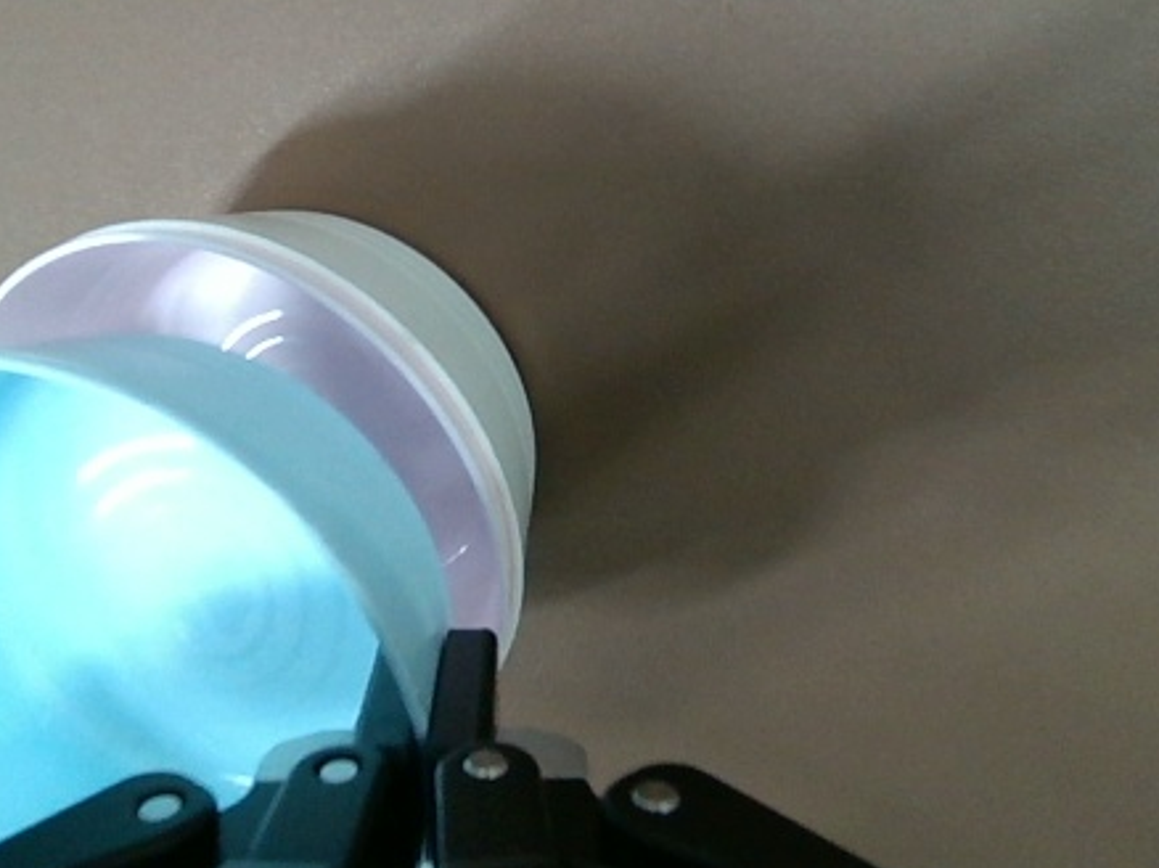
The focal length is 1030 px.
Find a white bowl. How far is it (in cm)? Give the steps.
Pixel: (451, 369)
Endpoints: (85, 235), (533, 496)
Size in pixels = sqrt((533 - 85)^2 + (496 - 235)^2) = 518 px
True size: about 10.7 cm
Distance = focal length * true size / size in pixels = 1030 * 10.7 / 518 = 21.3 cm
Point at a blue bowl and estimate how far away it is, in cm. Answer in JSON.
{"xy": [27, 602], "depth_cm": 19.1}
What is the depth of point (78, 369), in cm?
13.3
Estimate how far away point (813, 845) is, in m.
0.101
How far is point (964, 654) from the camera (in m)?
0.212
